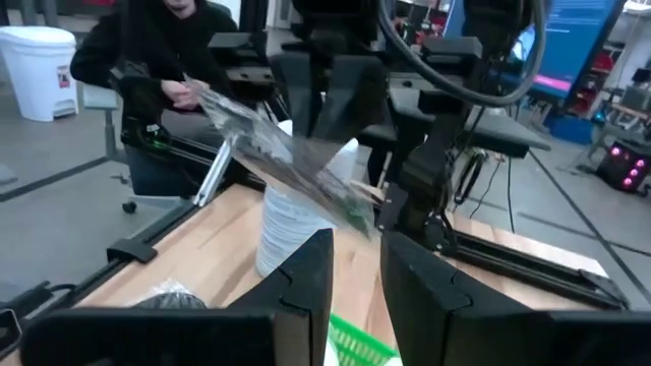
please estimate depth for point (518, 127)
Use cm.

I'd say 106.6 centimetres.

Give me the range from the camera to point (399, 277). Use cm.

Estimated at 8.5 centimetres.

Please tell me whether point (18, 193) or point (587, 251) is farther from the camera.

Point (587, 251) sits farther back.

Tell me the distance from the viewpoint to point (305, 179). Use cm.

Depth: 14.8 centimetres.

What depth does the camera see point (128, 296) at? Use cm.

It's roughly 39.7 centimetres from the lens.

